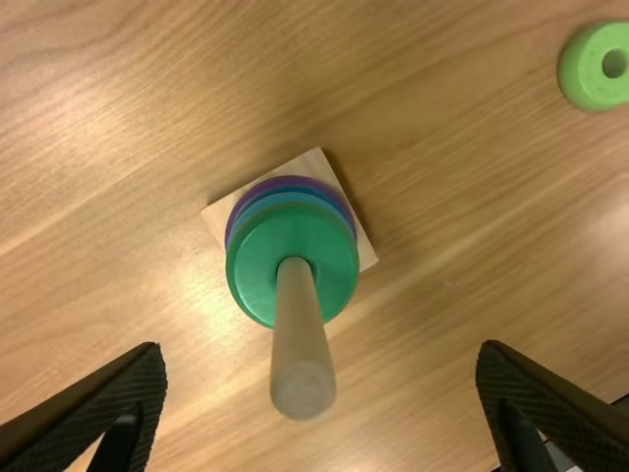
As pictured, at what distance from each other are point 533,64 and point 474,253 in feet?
0.433

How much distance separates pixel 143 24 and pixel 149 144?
0.230ft

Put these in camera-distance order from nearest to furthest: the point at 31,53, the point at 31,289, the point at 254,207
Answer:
the point at 254,207
the point at 31,53
the point at 31,289

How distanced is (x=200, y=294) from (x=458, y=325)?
0.616 ft

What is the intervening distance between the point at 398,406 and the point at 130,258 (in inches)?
8.79

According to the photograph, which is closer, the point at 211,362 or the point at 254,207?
the point at 254,207

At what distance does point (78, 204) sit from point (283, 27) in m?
0.171

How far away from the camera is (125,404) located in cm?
6.7

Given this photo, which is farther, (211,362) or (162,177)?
(211,362)

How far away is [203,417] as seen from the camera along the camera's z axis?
281 millimetres

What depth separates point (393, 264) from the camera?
0.271m

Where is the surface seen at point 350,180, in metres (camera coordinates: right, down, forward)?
(0.022, -0.036, 0.257)

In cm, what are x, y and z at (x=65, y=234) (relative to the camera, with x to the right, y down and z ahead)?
(-16.4, 0.0, 24.7)

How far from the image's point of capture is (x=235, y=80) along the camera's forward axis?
0.238m

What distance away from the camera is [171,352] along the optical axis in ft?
0.883

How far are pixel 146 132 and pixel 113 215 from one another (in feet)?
0.191

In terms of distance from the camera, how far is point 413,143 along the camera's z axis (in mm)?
256

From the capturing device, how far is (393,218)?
0.265m

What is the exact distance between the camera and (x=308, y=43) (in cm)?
23.8

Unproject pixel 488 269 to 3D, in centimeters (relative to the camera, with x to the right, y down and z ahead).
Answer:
(12.4, 2.6, 27.8)

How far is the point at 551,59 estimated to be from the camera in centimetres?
25.3

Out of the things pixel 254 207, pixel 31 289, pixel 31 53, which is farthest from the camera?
pixel 31 289

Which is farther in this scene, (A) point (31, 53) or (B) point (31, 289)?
(B) point (31, 289)
